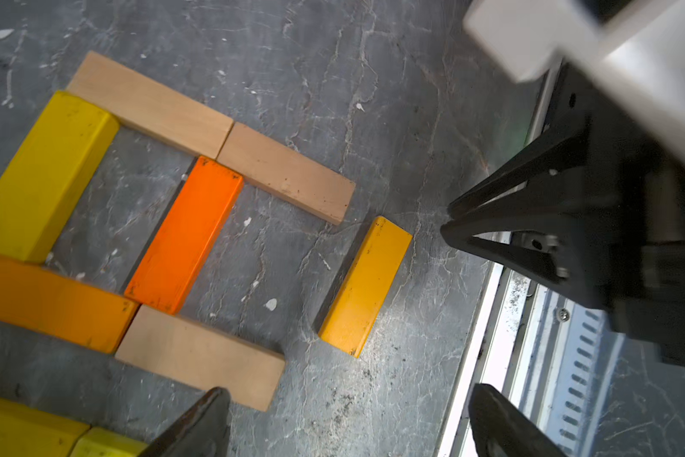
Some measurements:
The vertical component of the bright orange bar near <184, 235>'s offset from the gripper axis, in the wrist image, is 1.5 centimeters up.
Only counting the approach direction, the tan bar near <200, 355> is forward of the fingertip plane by 6.0 centimeters.
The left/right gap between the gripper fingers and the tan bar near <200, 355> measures 8.8 centimeters left.
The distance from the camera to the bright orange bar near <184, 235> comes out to 17.3 centimeters.
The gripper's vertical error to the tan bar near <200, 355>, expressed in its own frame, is 4.1 centimeters down.
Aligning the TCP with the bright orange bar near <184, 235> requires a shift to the left.
